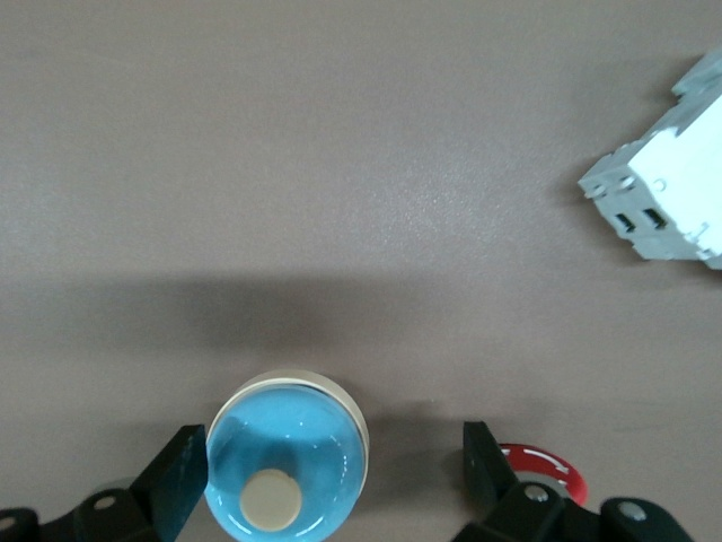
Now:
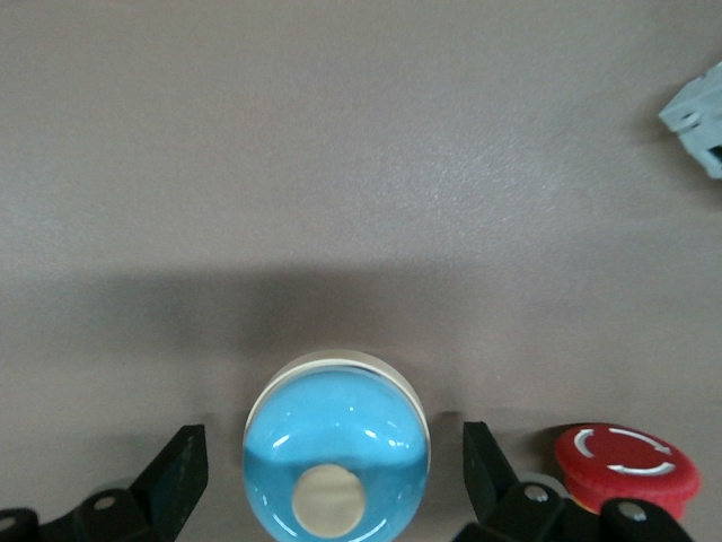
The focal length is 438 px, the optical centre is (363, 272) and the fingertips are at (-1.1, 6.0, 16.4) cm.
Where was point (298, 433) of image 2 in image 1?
[252, 441]
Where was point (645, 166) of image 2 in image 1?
[566, 225]
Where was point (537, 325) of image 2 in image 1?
[468, 357]
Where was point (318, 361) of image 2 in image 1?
[275, 379]
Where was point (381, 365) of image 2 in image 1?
[331, 385]
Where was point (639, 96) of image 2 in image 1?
[562, 165]
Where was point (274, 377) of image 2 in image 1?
[240, 388]
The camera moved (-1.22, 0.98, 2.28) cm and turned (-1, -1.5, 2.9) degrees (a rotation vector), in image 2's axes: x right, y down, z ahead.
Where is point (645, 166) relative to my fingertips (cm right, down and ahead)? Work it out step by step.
Same point in image 1: (566, 225)
Lens distortion: small
With the camera's turn undone = (566, 225) rotated by (1, 1.5, -2.9) degrees = (578, 206)
Parallax in x = 578 − 645 = -67 px
Pixels from centre = 578 − 363 = 215 px
Depth = (focal length × move right − pixels from centre × move ahead) ÷ parallax = (438 × (-1.22) − 215 × 2.28) ÷ (-67) = (-534.36 − 490.2) ÷ (-67) = -1024.56 ÷ (-67) = 15.3 cm
Right of the camera = (x − centre x) × depth ÷ focal length = (645 − 363) × 15.3 ÷ 438 = 9.9 cm
Down from the camera = (y − centre y) × depth ÷ focal length = (166 − 272) × 15.3 ÷ 438 = -3.7 cm
From the fingertips = (right, down, depth) − fingertips = (9.9, -3.7, 15.3) − (-1.1, 6.0, 16.4) = (11.0, -9.7, -1.1) cm
Would the fingertips close on that exact spot? no
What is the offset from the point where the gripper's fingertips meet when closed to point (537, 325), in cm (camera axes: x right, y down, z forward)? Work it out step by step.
Same point in image 1: (468, 357)
Lens distortion: small
With the camera's turn undone = (468, 357) rotated by (1, 1.5, -2.9) degrees = (484, 344)
Parallax in x = 484 − 537 = -53 px
Pixels from centre = 484 − 363 = 121 px
Depth = (focal length × move right − pixels from centre × move ahead) ÷ parallax = (438 × (-1.22) − 121 × 2.28) ÷ (-53) = (-534.36 − 275.88) ÷ (-53) = -810.24 ÷ (-53) = 15.3 cm
Right of the camera = (x − centre x) × depth ÷ focal length = (537 − 363) × 15.3 ÷ 438 = 6.1 cm
Down from the camera = (y − centre y) × depth ÷ focal length = (325 − 272) × 15.3 ÷ 438 = 1.9 cm
From the fingertips = (right, down, depth) − fingertips = (6.1, 1.9, 15.3) − (-1.1, 6.0, 16.4) = (7.2, -4.1, -1.1) cm
Would the fingertips close on that exact spot? no
